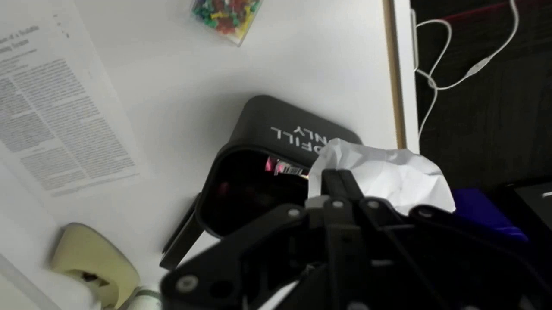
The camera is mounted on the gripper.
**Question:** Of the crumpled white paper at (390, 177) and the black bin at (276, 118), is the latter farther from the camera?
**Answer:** Yep

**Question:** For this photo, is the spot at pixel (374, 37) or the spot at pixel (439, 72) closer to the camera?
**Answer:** The spot at pixel (374, 37)

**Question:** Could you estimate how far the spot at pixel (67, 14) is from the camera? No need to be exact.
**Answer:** 38 cm

